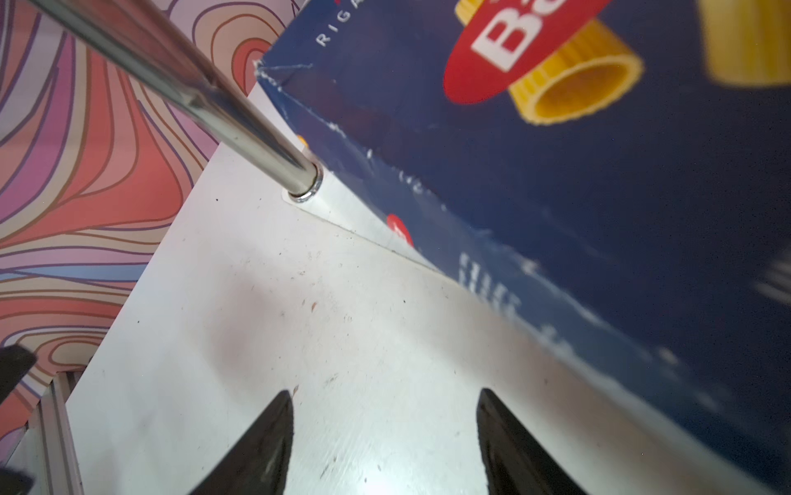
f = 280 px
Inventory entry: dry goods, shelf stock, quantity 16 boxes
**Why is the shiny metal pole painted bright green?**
It isn't green; it's silver.

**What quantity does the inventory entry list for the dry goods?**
16 boxes

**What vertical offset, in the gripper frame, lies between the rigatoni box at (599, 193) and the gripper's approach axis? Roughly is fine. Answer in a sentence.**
In the end effector frame, the vertical misalignment between the approach axis and the rigatoni box at (599, 193) is 73 mm up.

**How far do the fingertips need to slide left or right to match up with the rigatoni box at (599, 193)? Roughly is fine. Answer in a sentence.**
Centering the tool tip on the rigatoni box at (599, 193) calls for a sideways translation of 41 mm right.

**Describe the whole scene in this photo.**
A dark blue box with yellow tube shapes and a red logo sits at the upper right on a white, slightly marked surface. A shiny metal pole meets the surface near the box, and a swirling pattern of pink, orange and purple fills the left background. Blurry black gripper fingers show at the bottom edge.

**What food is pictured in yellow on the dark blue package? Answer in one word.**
Pasta

